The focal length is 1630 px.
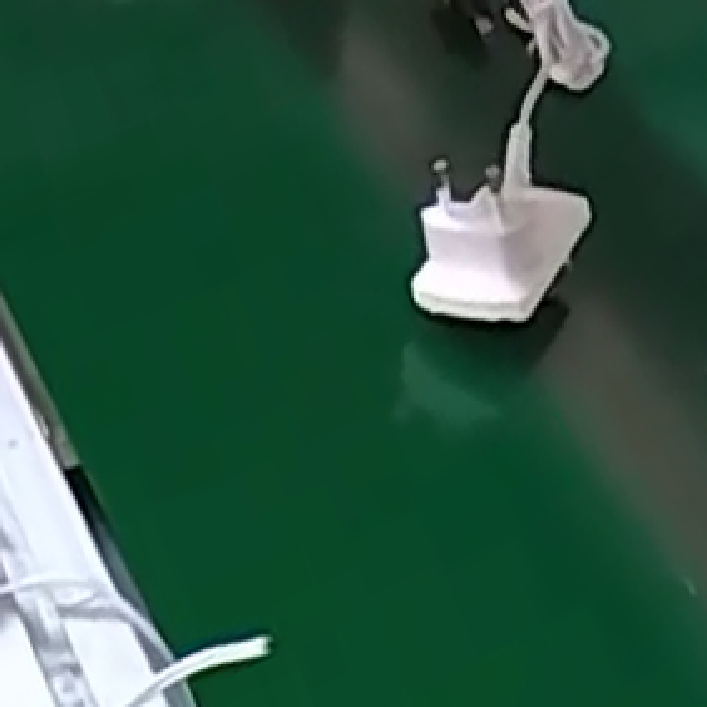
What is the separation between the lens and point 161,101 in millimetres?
997

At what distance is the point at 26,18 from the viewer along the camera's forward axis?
2.941 ft

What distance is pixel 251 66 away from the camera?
98.5 centimetres

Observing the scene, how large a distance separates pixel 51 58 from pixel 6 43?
0.092 feet

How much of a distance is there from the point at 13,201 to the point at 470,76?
0.504 metres

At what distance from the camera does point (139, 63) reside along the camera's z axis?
0.958 meters

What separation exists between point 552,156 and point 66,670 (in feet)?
0.825

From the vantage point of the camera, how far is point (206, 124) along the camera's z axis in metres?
1.024

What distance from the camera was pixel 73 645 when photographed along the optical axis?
42.4 centimetres

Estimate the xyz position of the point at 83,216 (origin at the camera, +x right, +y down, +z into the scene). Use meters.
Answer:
(-0.179, -0.091, 1.087)

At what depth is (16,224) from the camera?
3.554 ft

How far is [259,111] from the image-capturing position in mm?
1026

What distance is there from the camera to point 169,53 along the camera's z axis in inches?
37.70

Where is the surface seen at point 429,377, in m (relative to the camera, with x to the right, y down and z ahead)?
(0.024, 0.007, 0.524)

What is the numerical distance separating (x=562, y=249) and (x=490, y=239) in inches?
1.44

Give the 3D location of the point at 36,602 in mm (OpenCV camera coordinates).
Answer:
(-80, 62, 426)

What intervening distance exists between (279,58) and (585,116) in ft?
1.382
